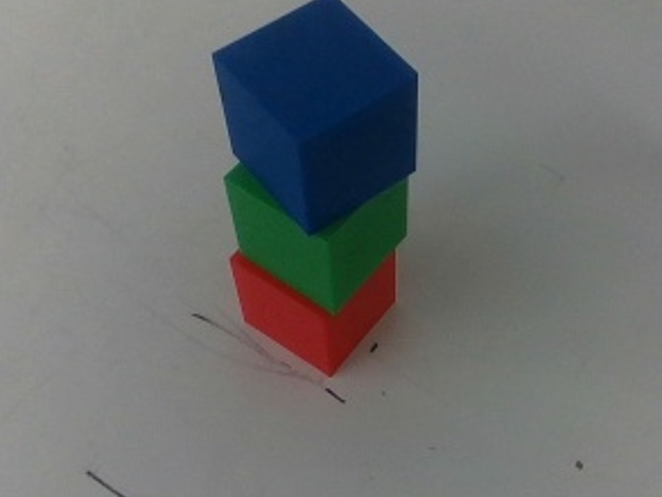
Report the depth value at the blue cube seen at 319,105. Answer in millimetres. 332 millimeters
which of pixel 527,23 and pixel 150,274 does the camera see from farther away pixel 527,23
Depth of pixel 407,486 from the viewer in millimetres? 411 millimeters
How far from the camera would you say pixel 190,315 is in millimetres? 469 millimeters
